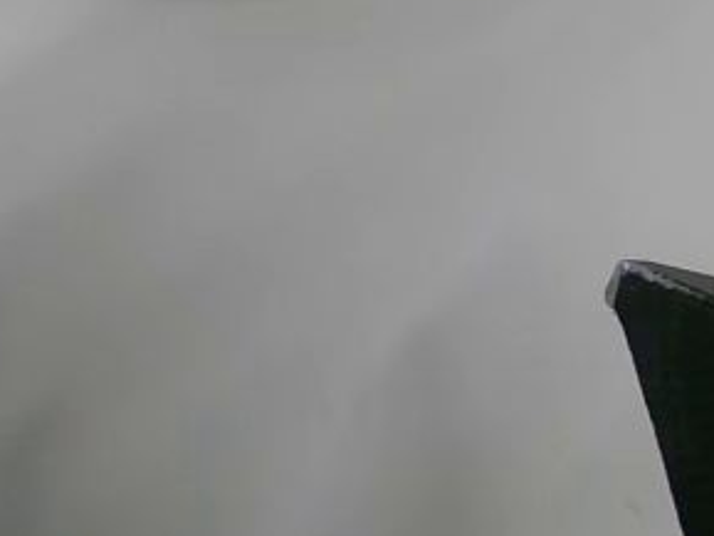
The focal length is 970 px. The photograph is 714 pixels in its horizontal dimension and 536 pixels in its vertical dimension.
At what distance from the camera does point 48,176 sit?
0.130m

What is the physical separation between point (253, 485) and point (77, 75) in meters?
0.063

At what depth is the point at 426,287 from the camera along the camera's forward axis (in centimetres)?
14.3

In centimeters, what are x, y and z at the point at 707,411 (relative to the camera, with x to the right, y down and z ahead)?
(3.0, 1.2, 9.0)

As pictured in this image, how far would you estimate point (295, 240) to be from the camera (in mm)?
139

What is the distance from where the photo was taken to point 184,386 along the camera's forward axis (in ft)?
0.421

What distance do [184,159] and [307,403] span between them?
39mm

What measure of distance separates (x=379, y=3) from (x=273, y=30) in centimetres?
1.9

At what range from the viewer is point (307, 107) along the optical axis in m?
0.145

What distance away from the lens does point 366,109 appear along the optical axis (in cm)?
14.8

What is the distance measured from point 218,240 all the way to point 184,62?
0.028 meters

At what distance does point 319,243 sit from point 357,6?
0.131ft

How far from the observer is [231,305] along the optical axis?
134 millimetres

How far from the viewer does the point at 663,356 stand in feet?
0.323

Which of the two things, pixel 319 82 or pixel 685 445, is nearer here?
pixel 685 445

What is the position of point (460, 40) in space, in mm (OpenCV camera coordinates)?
(16, -36, 156)

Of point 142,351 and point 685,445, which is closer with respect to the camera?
point 685,445

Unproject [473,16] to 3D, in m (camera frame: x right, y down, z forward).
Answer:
(0.018, -0.041, 0.158)

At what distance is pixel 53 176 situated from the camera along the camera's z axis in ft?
0.428
